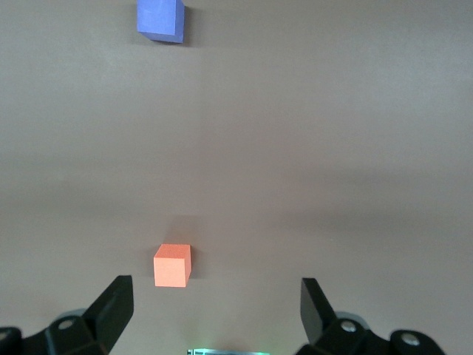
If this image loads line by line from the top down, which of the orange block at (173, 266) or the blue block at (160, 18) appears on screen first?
The blue block

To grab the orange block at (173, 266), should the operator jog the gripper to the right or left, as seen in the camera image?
Left

